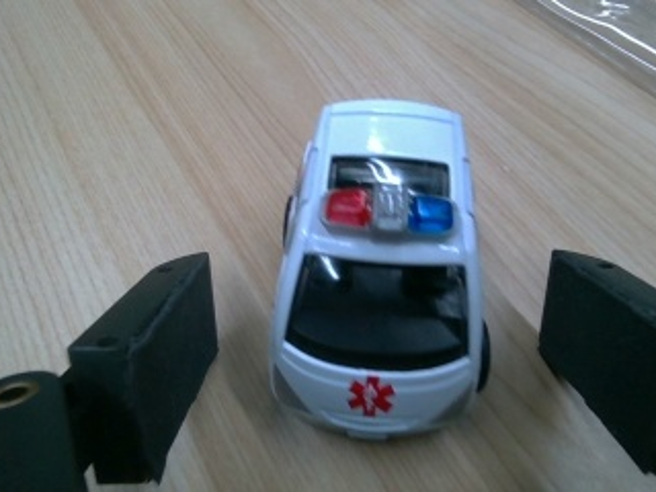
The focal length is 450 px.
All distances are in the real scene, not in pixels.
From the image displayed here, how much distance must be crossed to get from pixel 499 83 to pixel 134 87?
0.12 metres

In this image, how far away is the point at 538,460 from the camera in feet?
0.30

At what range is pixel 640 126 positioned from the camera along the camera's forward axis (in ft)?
0.44

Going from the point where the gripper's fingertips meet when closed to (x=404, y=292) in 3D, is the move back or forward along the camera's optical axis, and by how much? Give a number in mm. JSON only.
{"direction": "back", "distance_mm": 27}

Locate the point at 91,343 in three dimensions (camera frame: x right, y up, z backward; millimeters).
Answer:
(-32, -13, -61)

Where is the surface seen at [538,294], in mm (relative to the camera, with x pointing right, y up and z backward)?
(52, -12, -109)

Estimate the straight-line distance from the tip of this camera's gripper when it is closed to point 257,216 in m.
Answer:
0.04

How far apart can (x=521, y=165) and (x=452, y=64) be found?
0.05m

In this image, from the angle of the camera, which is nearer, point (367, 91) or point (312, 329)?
point (312, 329)

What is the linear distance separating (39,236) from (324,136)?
0.275ft

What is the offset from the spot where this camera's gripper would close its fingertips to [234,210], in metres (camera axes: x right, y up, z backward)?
(-0.038, 0.018, -0.012)

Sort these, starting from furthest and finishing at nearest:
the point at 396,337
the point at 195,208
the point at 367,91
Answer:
the point at 367,91, the point at 195,208, the point at 396,337

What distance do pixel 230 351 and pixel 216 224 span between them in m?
0.04

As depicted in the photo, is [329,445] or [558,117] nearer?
[329,445]

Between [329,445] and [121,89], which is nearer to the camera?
[329,445]

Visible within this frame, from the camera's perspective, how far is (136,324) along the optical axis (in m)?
0.07

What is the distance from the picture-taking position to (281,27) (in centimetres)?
16.3

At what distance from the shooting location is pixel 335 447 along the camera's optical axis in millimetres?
94

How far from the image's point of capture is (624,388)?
68 millimetres

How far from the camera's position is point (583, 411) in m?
0.10

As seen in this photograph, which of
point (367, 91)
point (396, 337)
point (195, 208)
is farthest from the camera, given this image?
point (367, 91)

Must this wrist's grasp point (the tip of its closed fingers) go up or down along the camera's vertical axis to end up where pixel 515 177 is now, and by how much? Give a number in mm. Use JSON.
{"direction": "up", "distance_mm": 28}

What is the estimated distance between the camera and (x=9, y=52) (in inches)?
6.23

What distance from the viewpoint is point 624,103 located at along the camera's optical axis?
140 mm

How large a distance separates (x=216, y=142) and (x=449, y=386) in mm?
97

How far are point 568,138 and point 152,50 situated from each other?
14.3 cm

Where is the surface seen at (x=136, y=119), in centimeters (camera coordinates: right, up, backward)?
(-6.0, 4.0, -14.2)
